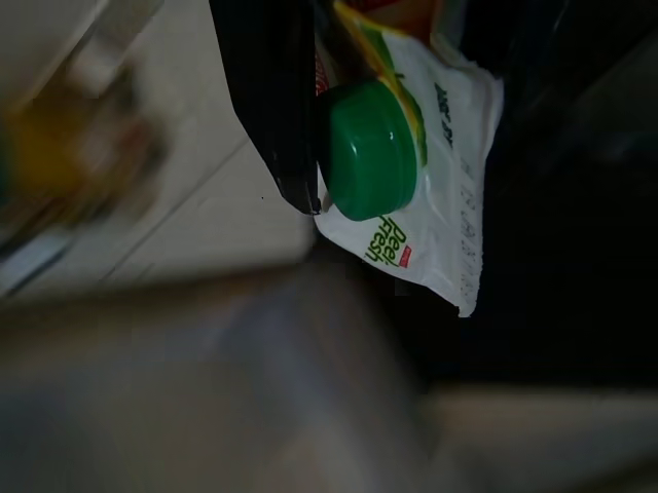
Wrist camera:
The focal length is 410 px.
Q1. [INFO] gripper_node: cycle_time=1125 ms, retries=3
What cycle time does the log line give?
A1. The log line gives a cycle time of 1125 ms.

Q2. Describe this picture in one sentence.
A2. A dim, partly blurred close-up shows a white drink pouch with a round green cap next to a dark gripper finger, with blurry pale surfaces around them.

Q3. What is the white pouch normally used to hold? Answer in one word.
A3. Juice

Q4. From this photo, how wide is the green cap seen at column 372, row 150 (centimeters)?
A4. ~1.8 centimetres

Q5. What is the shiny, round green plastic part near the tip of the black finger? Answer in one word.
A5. Cap

